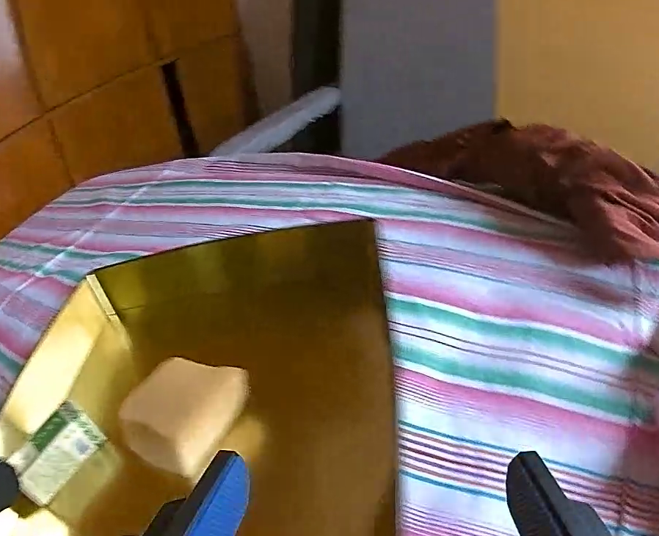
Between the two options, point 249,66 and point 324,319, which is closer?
point 324,319

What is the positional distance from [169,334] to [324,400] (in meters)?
0.162

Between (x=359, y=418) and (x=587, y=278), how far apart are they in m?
0.223

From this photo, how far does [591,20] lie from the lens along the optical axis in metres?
0.693

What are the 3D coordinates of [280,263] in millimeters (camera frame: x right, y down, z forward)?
(-41, -4, 377)

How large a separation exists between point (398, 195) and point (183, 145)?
0.996 m

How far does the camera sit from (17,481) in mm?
126

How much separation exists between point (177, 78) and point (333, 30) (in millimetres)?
458

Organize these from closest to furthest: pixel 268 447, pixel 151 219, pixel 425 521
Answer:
pixel 425 521
pixel 268 447
pixel 151 219

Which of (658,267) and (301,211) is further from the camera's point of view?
(301,211)

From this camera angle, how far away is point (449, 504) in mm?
203

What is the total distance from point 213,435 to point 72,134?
99.4cm

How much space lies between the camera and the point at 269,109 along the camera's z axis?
1.536 metres

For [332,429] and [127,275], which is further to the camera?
[127,275]

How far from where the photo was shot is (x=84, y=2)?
2.827 ft

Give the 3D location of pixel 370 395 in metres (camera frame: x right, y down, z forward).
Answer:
(0.025, 0.079, 0.273)

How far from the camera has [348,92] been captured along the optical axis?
1045mm

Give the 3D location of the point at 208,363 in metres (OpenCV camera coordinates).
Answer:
(-0.092, 0.069, 0.325)

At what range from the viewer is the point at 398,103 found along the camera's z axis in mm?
990

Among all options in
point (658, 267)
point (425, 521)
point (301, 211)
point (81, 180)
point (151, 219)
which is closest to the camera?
point (425, 521)

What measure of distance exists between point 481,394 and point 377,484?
0.087 metres

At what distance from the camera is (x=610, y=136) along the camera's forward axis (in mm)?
759

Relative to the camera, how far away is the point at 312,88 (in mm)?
1160
